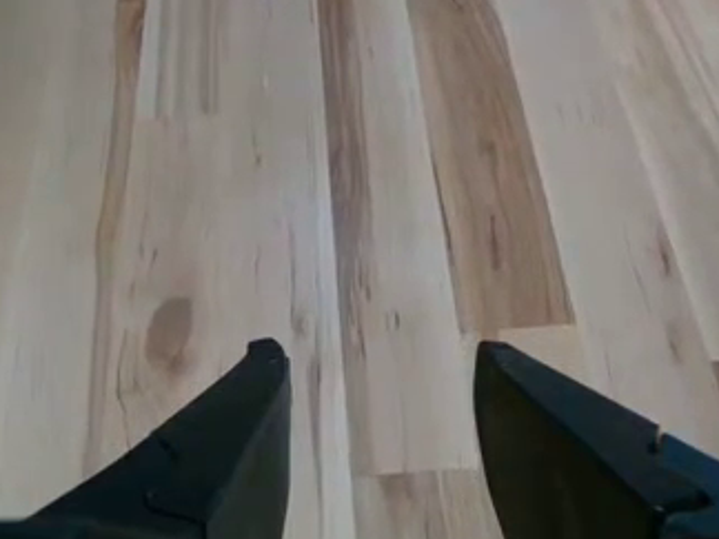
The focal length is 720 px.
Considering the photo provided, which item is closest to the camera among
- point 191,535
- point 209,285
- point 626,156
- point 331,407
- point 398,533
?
point 191,535

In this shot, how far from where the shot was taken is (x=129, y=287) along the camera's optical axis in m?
0.284

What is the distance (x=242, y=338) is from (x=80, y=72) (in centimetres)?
16.5

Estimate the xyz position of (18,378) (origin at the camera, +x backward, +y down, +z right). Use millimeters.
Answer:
(-266, 41, -129)

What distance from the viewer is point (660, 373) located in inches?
10.36

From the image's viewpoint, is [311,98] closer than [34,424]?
No

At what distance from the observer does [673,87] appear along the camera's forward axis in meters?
0.324

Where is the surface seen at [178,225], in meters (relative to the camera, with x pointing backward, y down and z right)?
(-0.297, -0.019, -0.076)

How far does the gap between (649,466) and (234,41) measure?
0.318m

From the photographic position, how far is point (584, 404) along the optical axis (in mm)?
84

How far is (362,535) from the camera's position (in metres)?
0.239

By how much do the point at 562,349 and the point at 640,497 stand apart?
21.0 centimetres

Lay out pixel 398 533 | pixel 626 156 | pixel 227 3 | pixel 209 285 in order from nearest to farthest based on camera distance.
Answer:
pixel 398 533 < pixel 209 285 < pixel 626 156 < pixel 227 3

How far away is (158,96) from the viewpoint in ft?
1.084

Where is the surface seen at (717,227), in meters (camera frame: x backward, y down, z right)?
(-0.290, -0.017, 0.142)

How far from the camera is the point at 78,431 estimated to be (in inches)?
10.10

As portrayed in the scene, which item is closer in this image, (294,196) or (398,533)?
(398,533)

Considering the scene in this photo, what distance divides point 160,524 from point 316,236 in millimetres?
239

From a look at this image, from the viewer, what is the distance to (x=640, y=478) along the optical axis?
0.067 m

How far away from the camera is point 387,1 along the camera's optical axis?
1.166ft

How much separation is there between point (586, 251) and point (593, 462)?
22.7 centimetres

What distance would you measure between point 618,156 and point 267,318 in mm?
162

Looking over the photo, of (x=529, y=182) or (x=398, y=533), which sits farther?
(x=529, y=182)
